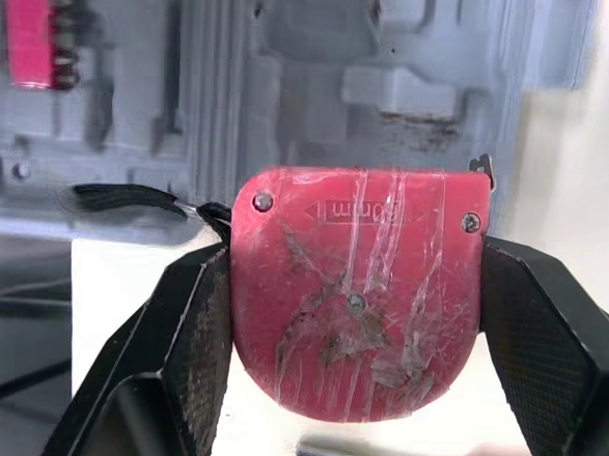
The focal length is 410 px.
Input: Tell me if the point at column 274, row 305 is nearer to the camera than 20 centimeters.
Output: yep
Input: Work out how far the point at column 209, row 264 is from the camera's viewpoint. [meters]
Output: The point at column 209, row 264 sits about 0.079 meters away.
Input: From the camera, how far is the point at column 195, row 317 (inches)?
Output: The camera is 2.7 inches from the point at column 195, row 317.
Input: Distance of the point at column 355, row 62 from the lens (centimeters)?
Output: Estimated at 16.6 centimeters.
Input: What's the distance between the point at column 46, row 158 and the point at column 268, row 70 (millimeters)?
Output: They're about 101 millimeters apart.
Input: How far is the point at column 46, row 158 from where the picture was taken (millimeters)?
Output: The point at column 46, row 158 sits about 171 millimeters away.
